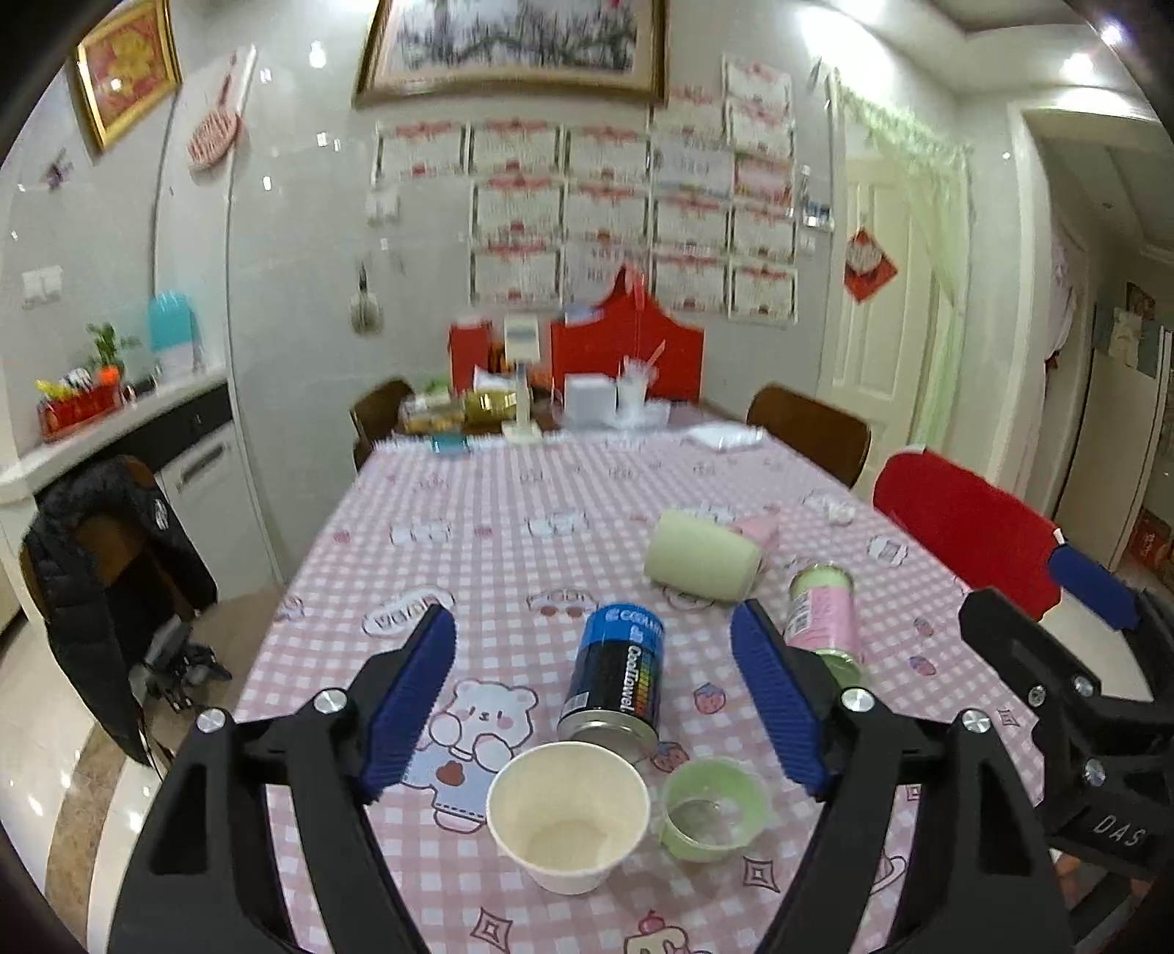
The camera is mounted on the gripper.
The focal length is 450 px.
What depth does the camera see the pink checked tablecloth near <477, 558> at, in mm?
496
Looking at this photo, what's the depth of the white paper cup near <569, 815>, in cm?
23.1
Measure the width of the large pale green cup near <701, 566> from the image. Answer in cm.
7.2
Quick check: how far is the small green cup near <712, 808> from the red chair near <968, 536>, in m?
0.700
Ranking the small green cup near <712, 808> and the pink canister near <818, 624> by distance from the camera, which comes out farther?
pink canister
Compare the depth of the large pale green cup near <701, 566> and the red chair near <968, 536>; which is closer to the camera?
large pale green cup
